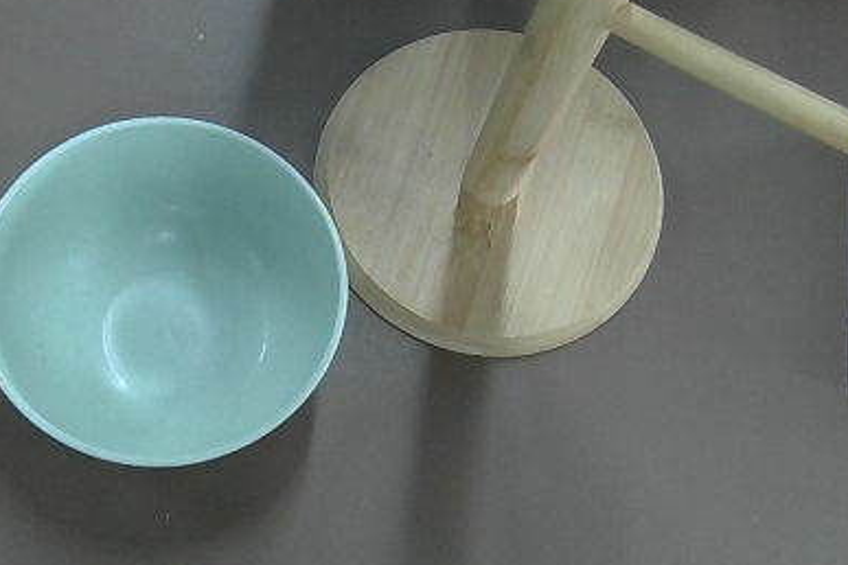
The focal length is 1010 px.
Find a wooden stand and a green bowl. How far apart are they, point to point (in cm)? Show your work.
Wooden stand: at (487, 174), depth ≈ 40.5 cm
Green bowl: at (161, 279), depth ≈ 41.4 cm
Offset across the image ≈ 13.8 cm
Depth offset = 41.4 - 40.5 = 0.9 cm
Distance = √(offset across the image² + depth offset²) = √(13.8² + 0.9²) = 13.8 cm
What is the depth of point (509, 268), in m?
0.421
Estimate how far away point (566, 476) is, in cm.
40.8
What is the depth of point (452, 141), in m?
0.436
